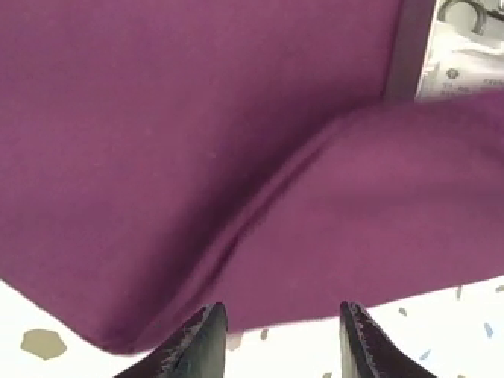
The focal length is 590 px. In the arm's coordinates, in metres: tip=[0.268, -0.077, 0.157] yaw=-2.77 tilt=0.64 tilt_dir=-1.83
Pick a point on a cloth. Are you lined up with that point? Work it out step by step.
Cloth: pixel (105, 55)
Going straight down, the gripper lands at: (167, 168)
Gap right in the picture ≈ -0.022 m
Gap up in the picture ≈ 0.051 m
Picture right, in the arm's axes = (cos(yaw), sin(yaw)) = (cos(-2.77), sin(-2.77)) = (-0.932, -0.363)
Picture up, in the arm's axes = (-sin(yaw), cos(yaw)) = (0.363, -0.932)
Move = gap right × picture right + gap up × picture up = -0.022 × (-0.932, -0.363) + 0.051 × (0.363, -0.932) = (0.039, -0.040) m
Goal = tip + move = (0.268, -0.077) + (0.039, -0.040) = (0.307, -0.117) m
Length of the move = √(0.039² + (-0.040)²) = 0.056 m
Lined up (within 0.02 m)? 0.056 ≥ 0.02, so no
